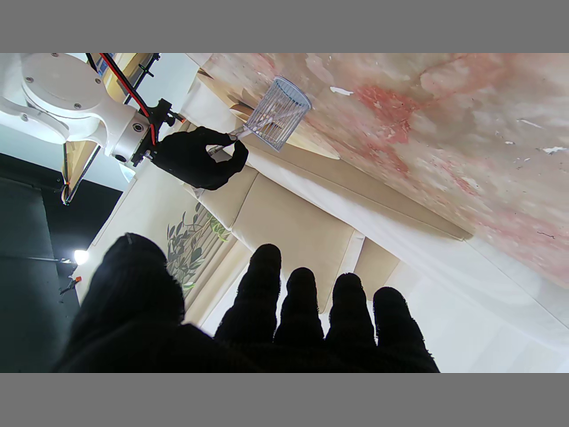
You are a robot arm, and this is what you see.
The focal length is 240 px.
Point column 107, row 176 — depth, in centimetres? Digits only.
459.5
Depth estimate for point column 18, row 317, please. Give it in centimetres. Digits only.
245.1
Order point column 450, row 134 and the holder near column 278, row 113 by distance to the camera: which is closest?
point column 450, row 134
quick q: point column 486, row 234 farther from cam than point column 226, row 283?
nope
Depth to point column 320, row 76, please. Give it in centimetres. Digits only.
29.9
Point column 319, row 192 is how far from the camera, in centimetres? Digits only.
68.5
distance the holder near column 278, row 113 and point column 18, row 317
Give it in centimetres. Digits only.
363.5
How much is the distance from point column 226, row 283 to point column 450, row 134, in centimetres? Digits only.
72.3
